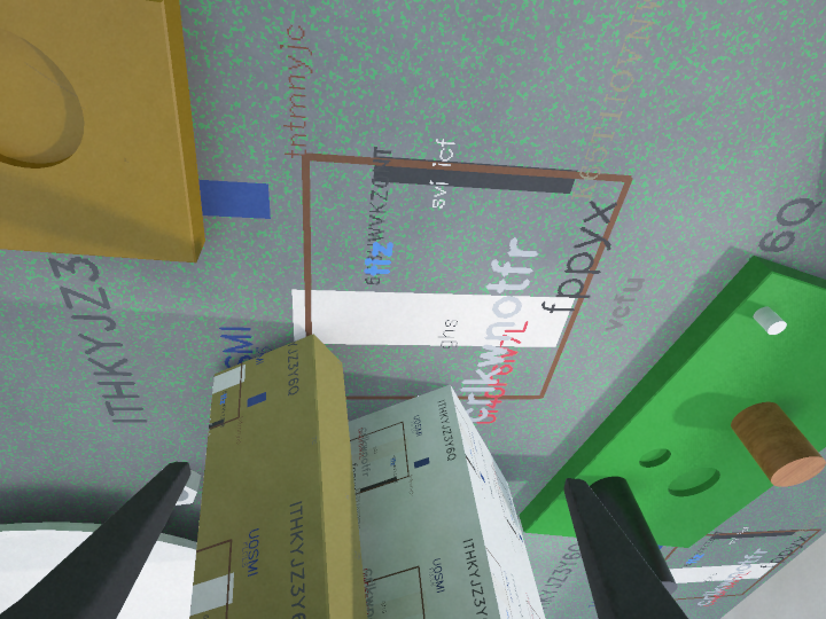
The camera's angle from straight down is 40 deg.
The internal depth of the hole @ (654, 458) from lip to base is 0.003 metres.
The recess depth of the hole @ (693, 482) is 0.004 metres.
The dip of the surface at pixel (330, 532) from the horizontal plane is 90 deg.
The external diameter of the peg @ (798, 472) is 0.021 metres.
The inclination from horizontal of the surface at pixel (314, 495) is 80 deg.
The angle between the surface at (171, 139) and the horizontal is 0 deg.
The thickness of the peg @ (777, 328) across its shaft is 0.006 metres.
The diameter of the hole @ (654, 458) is 0.015 metres.
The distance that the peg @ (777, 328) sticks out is 0.008 metres.
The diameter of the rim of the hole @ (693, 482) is 0.026 metres.
